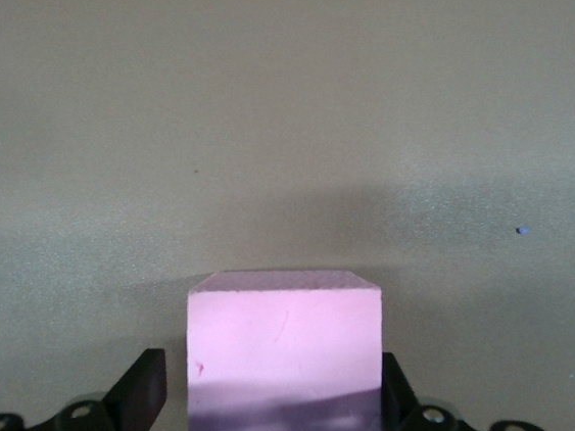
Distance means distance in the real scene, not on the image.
- distance from the spot at (x=274, y=204) to the spot at (x=128, y=234): 6.7cm
- farther target (the spot at (x=331, y=294), the spot at (x=416, y=82)): the spot at (x=416, y=82)
- distance between the spot at (x=331, y=294) and the spot at (x=275, y=218): 6.7cm
- depth reading for the spot at (x=128, y=234): 17.9cm
- depth reading for the spot at (x=266, y=245): 18.1cm
- the spot at (x=9, y=18) z-depth: 18.3cm
